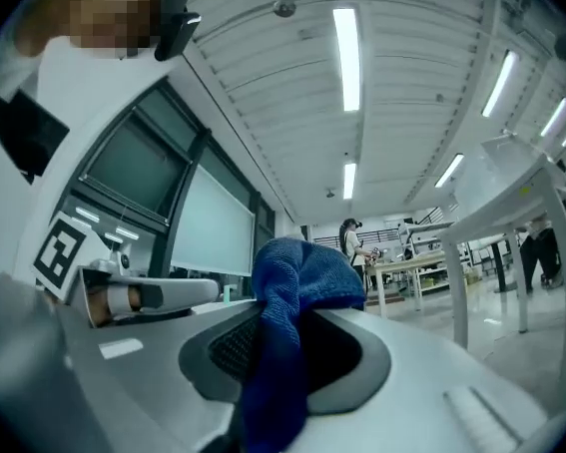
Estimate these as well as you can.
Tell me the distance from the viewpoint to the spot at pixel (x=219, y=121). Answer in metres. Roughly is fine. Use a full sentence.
From the lens, the spot at pixel (x=219, y=121) is about 1.72 metres away.
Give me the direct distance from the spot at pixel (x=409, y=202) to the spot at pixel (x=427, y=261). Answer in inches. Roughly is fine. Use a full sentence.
The 3D distance between the spot at pixel (x=409, y=202) and the spot at pixel (x=427, y=261) comes to 128 inches.
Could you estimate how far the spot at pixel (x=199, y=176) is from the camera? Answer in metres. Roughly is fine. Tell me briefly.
The spot at pixel (x=199, y=176) sits 1.73 metres from the camera.
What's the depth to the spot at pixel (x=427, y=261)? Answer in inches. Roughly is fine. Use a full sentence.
The estimated depth of the spot at pixel (x=427, y=261) from the camera is 47 inches.
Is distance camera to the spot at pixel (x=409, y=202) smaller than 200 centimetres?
no
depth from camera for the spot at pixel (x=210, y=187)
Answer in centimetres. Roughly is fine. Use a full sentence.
The camera is separated from the spot at pixel (x=210, y=187) by 190 centimetres.
